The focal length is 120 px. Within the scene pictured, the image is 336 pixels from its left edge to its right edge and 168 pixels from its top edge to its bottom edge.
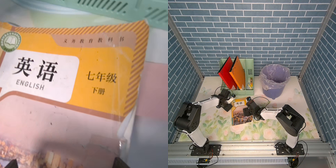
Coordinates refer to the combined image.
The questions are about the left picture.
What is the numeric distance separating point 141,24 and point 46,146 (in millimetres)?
149

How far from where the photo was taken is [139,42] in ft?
0.44

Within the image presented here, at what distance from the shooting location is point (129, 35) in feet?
0.45

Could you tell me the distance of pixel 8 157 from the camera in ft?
0.34

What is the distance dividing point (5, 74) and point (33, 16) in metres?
0.10

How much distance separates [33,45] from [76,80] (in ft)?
0.24

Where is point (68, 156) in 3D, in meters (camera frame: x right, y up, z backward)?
(-0.015, -0.062, -0.102)

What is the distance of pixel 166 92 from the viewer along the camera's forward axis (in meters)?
0.13

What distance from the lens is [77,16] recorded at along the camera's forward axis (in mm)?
163

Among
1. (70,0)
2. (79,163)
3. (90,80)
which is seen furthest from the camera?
(70,0)

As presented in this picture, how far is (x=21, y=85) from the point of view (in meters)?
0.12

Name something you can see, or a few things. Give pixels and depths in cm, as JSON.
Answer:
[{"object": "book", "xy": [47, 105], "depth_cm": 11.7}, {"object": "pink sticky note", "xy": [161, 92], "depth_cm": 12.8}]

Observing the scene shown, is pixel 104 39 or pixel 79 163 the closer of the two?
pixel 79 163

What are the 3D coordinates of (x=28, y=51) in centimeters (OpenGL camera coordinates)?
(-7.0, 3.8, -14.0)

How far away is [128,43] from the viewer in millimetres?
135

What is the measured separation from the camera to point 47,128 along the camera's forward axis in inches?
4.34

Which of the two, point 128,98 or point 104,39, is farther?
point 104,39

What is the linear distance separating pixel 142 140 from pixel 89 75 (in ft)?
0.24
